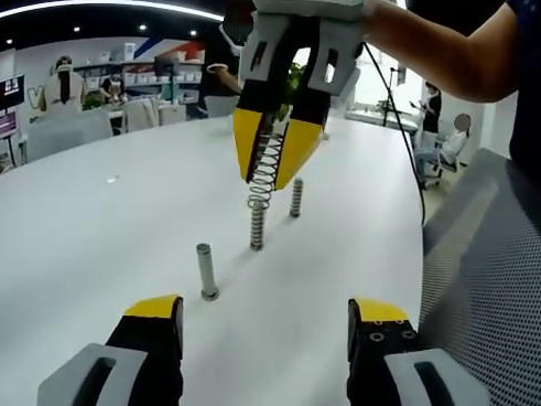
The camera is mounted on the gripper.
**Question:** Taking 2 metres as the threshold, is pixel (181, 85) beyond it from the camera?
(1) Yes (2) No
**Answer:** (1)

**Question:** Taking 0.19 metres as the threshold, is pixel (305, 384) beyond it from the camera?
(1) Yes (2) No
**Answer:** (2)

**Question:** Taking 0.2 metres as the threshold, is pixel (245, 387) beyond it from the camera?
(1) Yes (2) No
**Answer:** (2)

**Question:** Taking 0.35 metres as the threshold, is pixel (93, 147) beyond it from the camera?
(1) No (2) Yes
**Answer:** (2)

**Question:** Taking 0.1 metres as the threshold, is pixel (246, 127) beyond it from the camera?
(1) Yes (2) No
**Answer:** (1)

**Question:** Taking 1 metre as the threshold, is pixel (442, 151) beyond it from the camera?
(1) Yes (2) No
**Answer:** (1)

